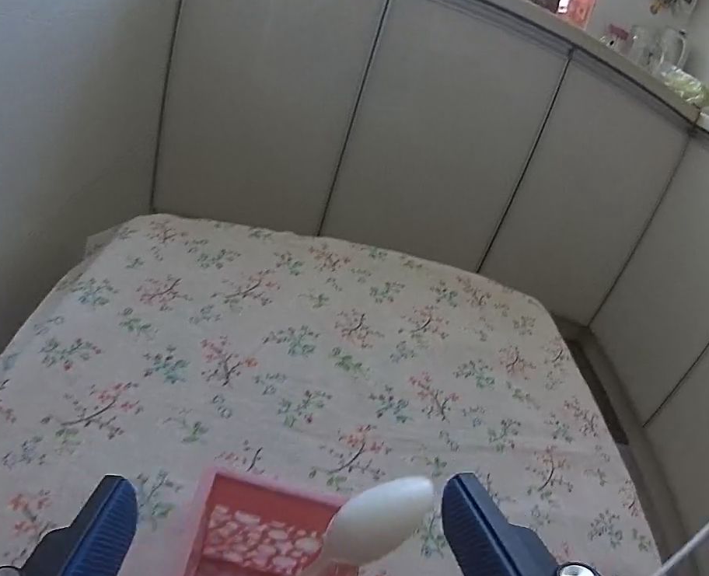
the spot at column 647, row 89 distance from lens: 903 millimeters
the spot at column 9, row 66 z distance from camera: 362 millimeters
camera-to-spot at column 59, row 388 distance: 305 millimeters
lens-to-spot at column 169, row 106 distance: 931 millimeters
